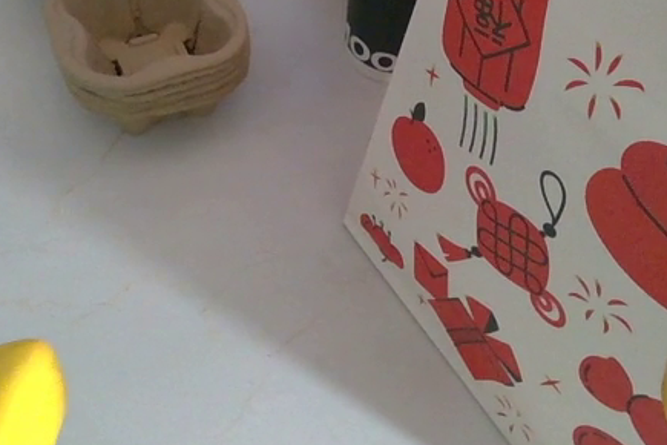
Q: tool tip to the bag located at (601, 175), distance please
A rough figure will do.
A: ~11 centimeters.
